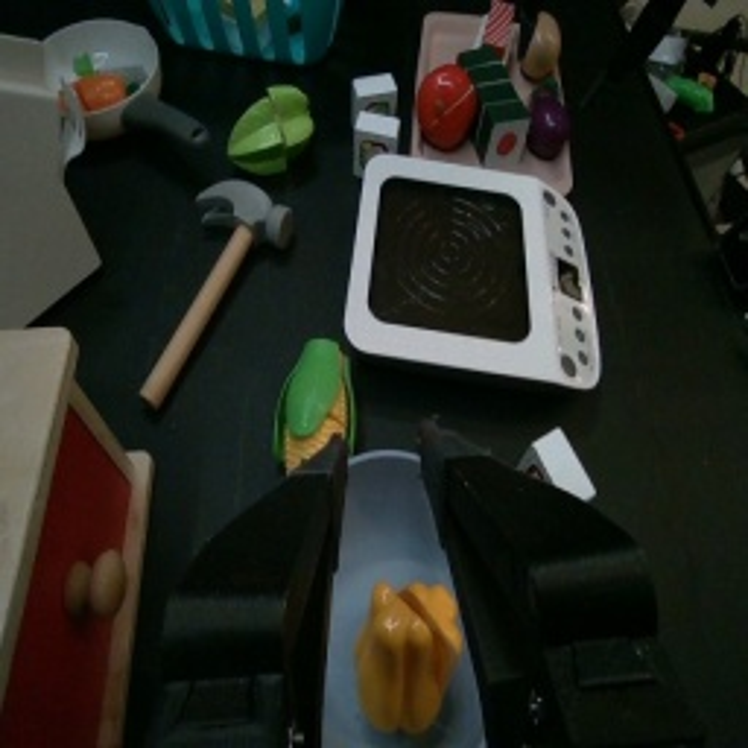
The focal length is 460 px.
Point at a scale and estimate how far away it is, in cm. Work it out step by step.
Position in the image: (474, 270)
Endpoints: (356, 252), (587, 287)
Span in pixels = √((587 − 356)² + (287 − 252)²) = 234 px
True span ≈ 15.8 cm
Distance from the camera = focal length × true span / span in pixels = 460 × 15.8 / 234 = 31.1 cm
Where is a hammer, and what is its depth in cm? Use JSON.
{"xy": [211, 279], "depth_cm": 32.4}
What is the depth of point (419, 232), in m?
0.323
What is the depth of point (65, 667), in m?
0.194
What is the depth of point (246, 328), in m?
0.328
